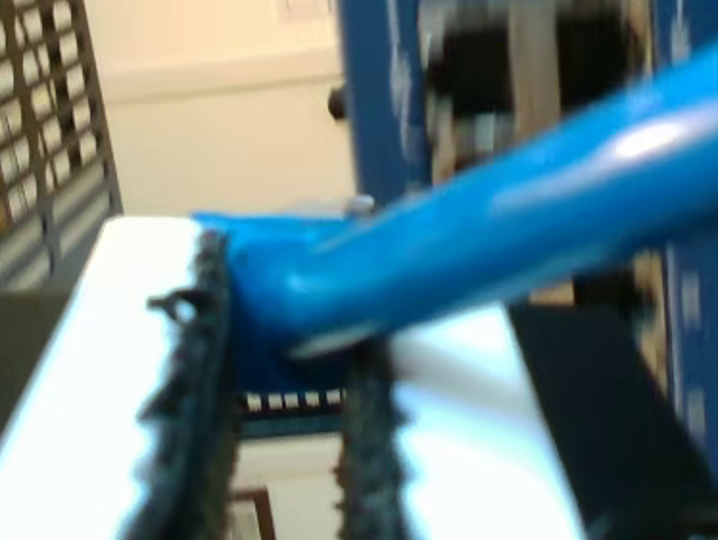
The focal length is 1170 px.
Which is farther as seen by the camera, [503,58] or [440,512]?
[503,58]

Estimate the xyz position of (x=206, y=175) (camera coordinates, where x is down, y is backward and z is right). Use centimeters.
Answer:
(-17.6, -217.7, -28.6)

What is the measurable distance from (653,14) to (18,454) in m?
0.093

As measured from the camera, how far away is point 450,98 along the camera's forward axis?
0.467 ft

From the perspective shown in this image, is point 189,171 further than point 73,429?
Yes

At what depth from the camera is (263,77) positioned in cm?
213.0

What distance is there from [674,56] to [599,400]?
68 mm

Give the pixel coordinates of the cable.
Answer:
[617,164]

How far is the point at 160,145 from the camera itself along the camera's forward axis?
2.157 meters

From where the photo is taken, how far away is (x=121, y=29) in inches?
82.30

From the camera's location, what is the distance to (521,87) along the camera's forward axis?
0.141 m

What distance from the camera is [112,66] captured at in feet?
6.934

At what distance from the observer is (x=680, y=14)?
0.136 m

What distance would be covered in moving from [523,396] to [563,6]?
68 mm

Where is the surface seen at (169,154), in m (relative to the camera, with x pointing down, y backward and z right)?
(-0.214, -2.163, -0.352)

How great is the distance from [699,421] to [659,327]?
1.4 centimetres

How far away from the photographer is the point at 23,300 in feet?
0.305

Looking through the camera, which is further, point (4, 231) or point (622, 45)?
point (4, 231)
